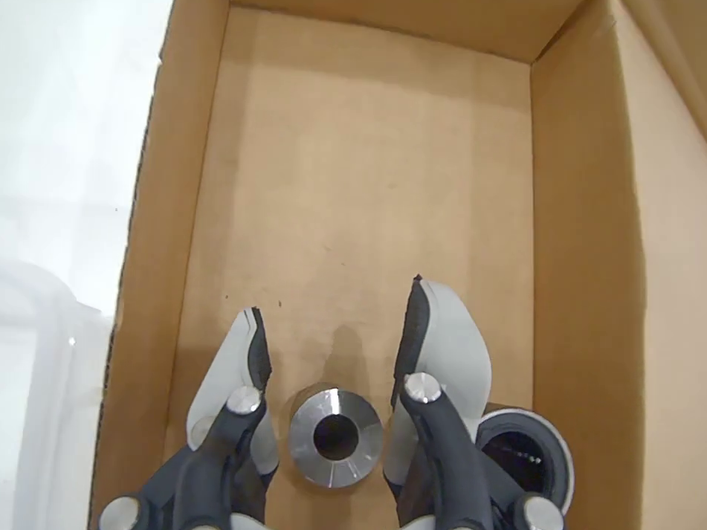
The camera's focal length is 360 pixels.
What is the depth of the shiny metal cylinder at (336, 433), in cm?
14.0
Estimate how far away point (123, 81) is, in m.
0.200
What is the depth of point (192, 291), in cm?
18.7
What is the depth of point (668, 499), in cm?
15.4
